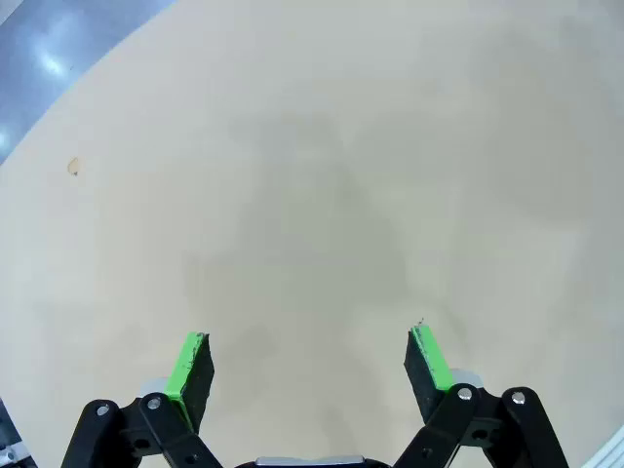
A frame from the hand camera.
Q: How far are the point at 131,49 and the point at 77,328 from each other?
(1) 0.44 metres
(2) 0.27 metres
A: 2
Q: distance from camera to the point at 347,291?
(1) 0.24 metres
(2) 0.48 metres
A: 1
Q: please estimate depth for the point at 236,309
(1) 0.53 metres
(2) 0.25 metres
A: 2
